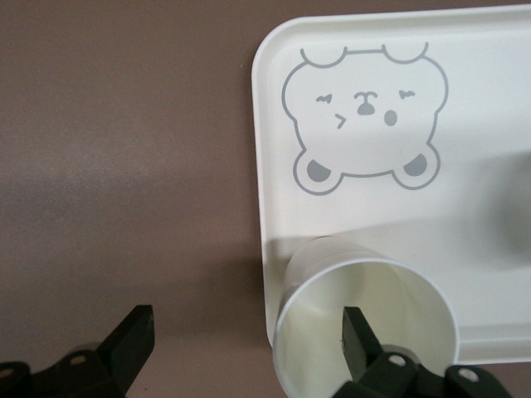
wrist cam up-down from the tool axis to the tray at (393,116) (cm; use signs: + is up)	11.3
the cup left/right of gripper	right
hand move to the printed bear (cm; positive means right and up and forward)	[7.0, 11.7, 4.6]
required vertical fingertip shift to the cup, wrist frame (cm; use signs: + is up)	-2.9
the tray lateral displacement from the fingertips (cm; count right as positive)	8.9
